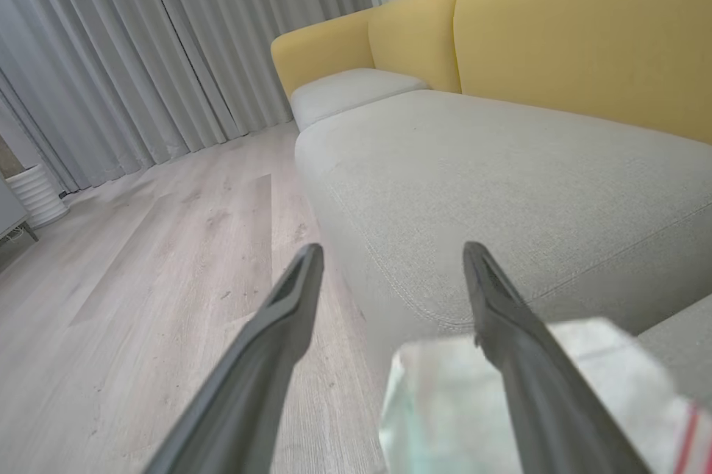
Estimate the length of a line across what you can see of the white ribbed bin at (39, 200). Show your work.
Real size ≈ 33.9 cm
Endpoints: (24, 171), (51, 221)
Apparent size = √((51 - 24)² + (221 - 171)²) = 57 px
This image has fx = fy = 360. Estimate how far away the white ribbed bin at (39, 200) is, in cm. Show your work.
Distance from the camera = focal length × real size / apparent size = 360 × 33.9 / 57 = 214.1 cm
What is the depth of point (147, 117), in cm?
285.8
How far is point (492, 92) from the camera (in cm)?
116.4
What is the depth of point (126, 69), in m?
2.680
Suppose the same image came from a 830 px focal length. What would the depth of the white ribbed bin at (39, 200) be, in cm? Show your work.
Distance from the camera = focal length × real size / apparent size = 830 × 33.9 / 57 = 493.6 cm
